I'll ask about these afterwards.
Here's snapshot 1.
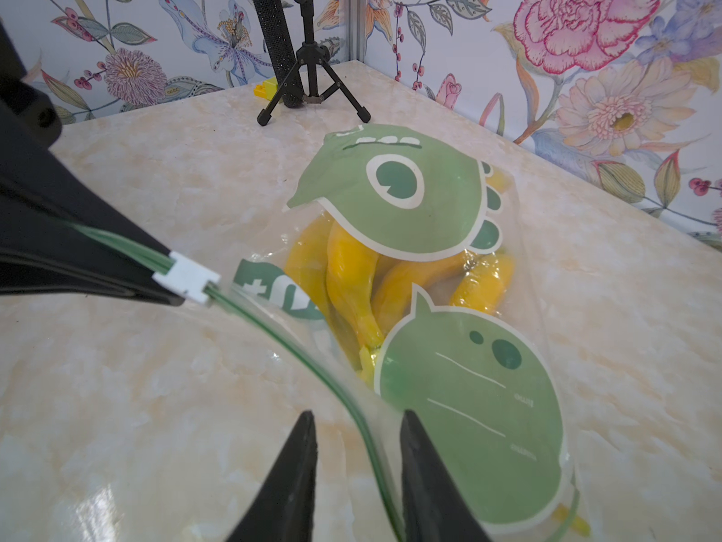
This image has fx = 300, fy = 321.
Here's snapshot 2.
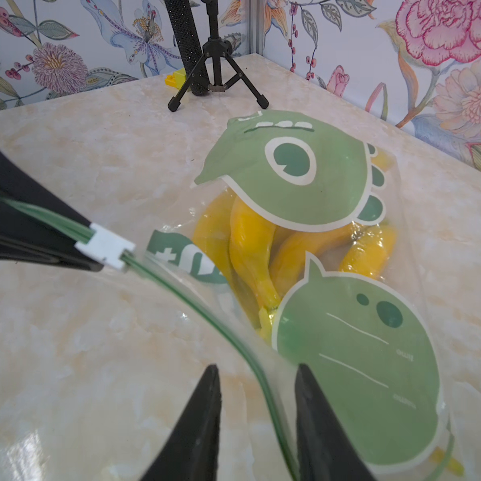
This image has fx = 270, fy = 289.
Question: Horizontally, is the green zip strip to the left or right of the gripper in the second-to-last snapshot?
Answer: left

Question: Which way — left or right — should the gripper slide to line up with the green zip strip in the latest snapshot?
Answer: left

